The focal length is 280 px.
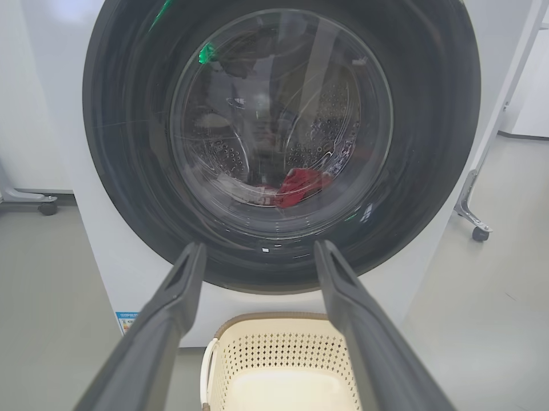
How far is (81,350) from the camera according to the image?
0.515m

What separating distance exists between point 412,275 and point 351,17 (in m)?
0.410

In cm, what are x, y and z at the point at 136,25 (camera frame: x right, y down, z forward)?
(-13.3, -17.4, 25.4)

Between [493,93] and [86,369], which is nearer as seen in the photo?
[493,93]

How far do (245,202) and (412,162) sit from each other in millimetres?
248

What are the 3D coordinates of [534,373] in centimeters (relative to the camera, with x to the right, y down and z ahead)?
(53.7, 34.8, 59.3)

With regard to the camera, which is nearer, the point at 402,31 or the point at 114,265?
the point at 402,31

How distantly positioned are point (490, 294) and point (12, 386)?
110.4 cm

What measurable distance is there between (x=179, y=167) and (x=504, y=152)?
268.0cm

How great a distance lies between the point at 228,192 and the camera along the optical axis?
0.451 meters

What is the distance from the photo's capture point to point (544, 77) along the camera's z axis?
2.531 metres

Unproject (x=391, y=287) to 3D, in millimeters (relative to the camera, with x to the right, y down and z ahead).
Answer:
(203, 145, 510)

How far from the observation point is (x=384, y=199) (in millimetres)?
389

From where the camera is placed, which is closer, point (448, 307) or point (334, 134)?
point (334, 134)

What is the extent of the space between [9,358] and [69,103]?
0.518 m

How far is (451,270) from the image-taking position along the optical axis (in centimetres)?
87.6

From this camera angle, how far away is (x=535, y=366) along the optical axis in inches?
23.92

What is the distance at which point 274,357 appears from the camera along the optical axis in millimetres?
518

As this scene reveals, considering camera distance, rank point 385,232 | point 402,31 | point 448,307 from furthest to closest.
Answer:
point 448,307, point 385,232, point 402,31

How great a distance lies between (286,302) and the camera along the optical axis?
0.496 meters

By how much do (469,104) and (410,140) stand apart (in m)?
0.070

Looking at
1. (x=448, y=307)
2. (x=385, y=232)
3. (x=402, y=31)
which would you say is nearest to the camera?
(x=402, y=31)

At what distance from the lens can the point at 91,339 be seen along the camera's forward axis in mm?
538
